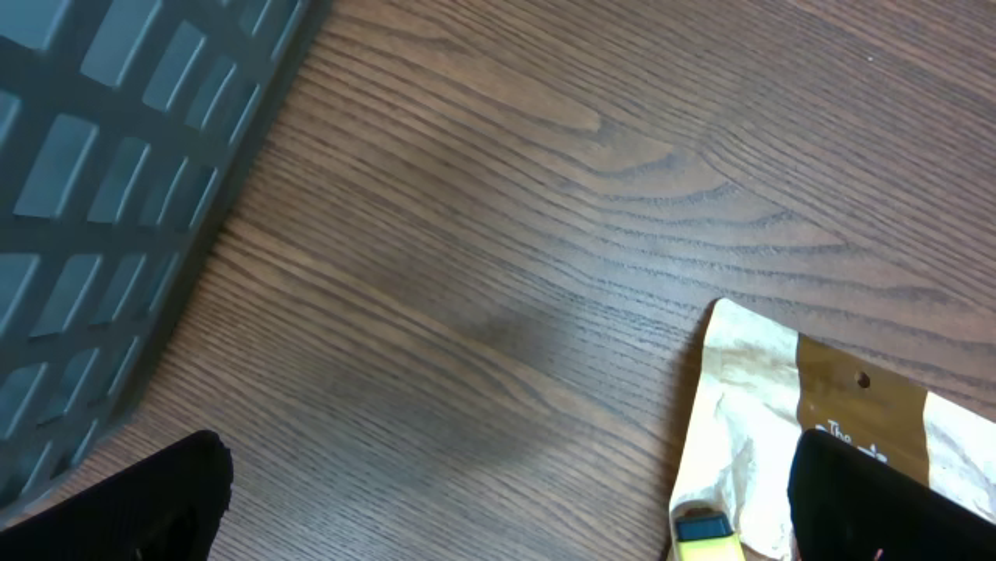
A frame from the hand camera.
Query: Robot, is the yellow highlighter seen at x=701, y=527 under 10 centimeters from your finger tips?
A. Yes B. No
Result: B. No
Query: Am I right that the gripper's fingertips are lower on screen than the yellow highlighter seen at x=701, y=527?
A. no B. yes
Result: A. no
